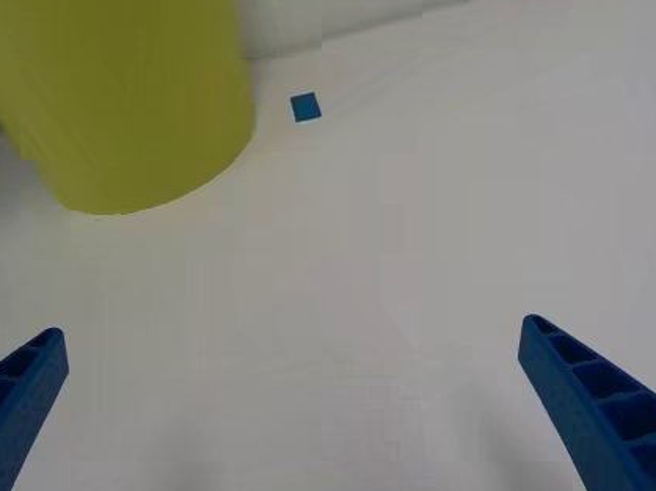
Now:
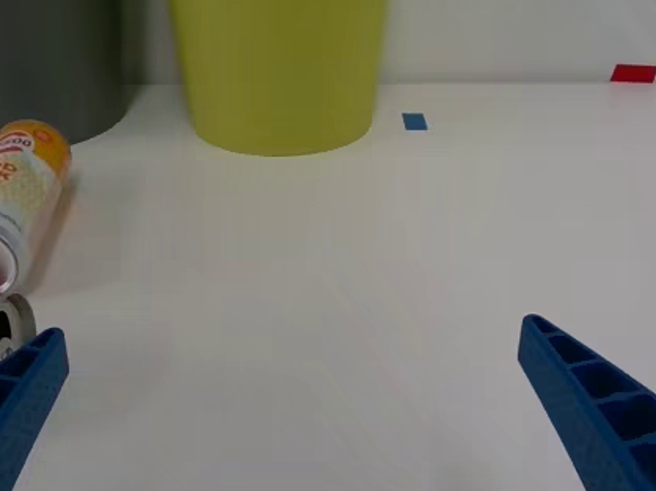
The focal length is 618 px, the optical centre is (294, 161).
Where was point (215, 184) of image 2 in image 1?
[78, 272]
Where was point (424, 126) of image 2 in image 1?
[316, 111]
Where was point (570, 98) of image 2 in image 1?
[476, 20]
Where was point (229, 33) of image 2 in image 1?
[34, 88]
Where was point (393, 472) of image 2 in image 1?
out of view
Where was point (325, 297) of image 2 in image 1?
[222, 429]
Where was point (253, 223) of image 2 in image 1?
[126, 326]
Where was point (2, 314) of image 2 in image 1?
out of view
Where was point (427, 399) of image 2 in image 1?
out of view
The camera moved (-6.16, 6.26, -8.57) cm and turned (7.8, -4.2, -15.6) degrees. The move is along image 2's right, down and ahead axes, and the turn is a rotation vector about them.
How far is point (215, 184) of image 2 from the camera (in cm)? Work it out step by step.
Match in image 1: (78, 272)
Lens distortion: small
Corrected for the turn = (78, 272) rotated by (-7.8, 4.2, 15.6) degrees = (89, 299)
Shift in x = 89 - 215 = -126 px
Pixels from centre = 89 - 294 = -205 px
Depth = (focal length × move right - pixels from centre × move ahead) / shift = (618 × (-6.16) - (-205) × (-8.57)) / (-126) = (-3806.88 - 1756.85) / (-126) = -5563.73 / (-126) = 44.2 cm
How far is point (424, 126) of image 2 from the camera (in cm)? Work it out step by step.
Match in image 1: (316, 111)
Lens distortion: small
Corrected for the turn = (316, 111) rotated by (-7.8, 4.2, 15.6) degrees = (362, 208)
Shift in y = 208 - 126 = 82 px
Pixels from centre = 208 - 161 = 47 px
Depth = (focal length × move down - pixels from centre × move ahead) / shift = (618 × 6.26 - 47 × (-8.57)) / 82 = (3868.68 - (-402.79)) / 82 = 4271.47 / 82 = 52.1 cm
